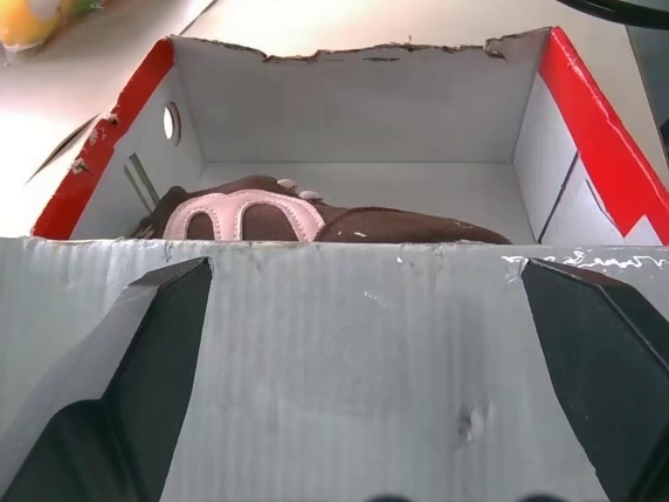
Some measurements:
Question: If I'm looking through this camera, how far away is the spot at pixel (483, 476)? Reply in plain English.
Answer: Its depth is about 10.7 cm.

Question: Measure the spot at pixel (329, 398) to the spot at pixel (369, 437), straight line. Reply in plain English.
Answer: Somewhere around 1.3 cm.

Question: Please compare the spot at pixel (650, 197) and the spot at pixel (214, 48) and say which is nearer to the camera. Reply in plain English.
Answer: I'd say the spot at pixel (650, 197).

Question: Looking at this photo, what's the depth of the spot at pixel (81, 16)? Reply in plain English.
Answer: It's about 41.6 cm away.

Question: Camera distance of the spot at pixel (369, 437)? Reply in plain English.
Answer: Its depth is about 11.0 cm.

